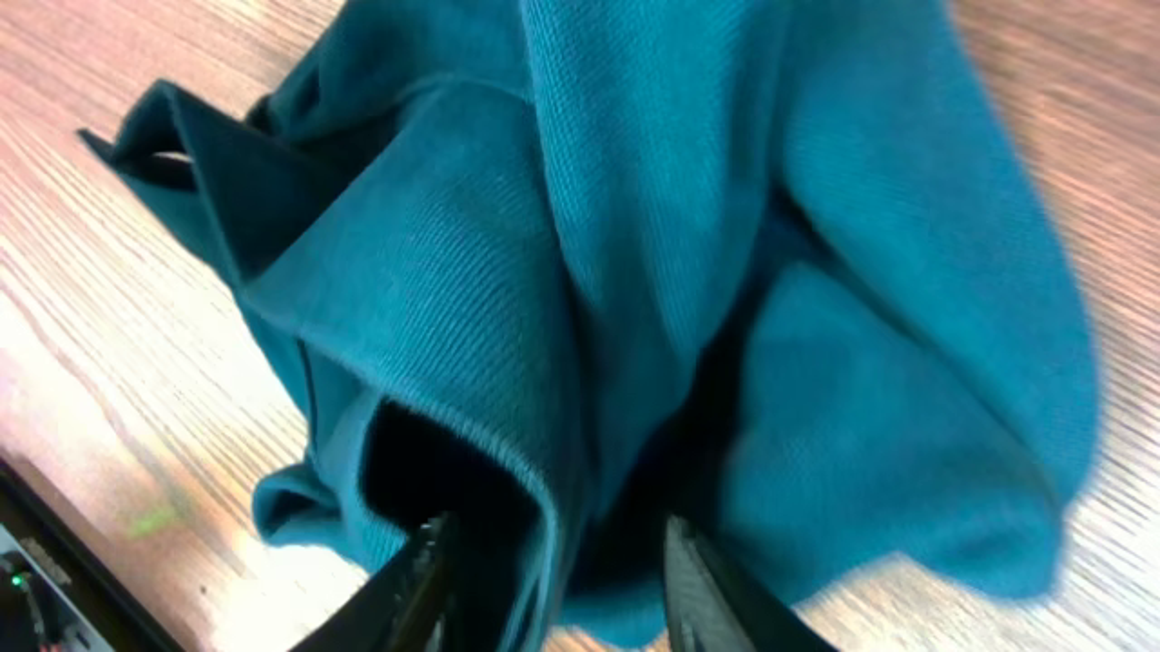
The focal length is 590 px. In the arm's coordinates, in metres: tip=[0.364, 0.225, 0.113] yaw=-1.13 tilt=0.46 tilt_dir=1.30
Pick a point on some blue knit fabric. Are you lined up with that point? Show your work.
Blue knit fabric: pixel (626, 243)
Spot straight below the gripper: (698, 378)
Error right in the image ≈ 0.003 m
Error up in the image ≈ 0.047 m
Image right, in the arm's axes = (cos(yaw), sin(yaw)) = (cos(-1.13), sin(-1.13)) = (0.427, -0.904)
Image up, in the arm's axes = (-sin(yaw), cos(yaw)) = (0.904, 0.427)
Move = error right × image right + error up × image up = 0.003 × (0.427, -0.904) + 0.047 × (0.904, 0.427) = (0.044, 0.017) m
New position = tip + move = (0.364, 0.225) + (0.044, 0.017) = (0.408, 0.242) m
Length of the move = √(0.044² + 0.017²) = 0.047 m
Lined up (within 0.02 m)? 0.047 ≥ 0.02, so no
